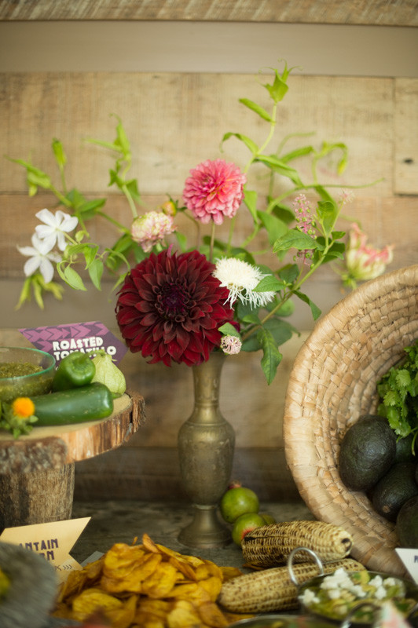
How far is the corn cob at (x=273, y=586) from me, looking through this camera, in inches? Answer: 33.5
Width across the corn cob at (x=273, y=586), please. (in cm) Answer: 4.1
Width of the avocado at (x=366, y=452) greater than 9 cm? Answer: Nope
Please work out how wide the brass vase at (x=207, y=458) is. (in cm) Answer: 6.0
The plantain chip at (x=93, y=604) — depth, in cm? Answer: 81.1
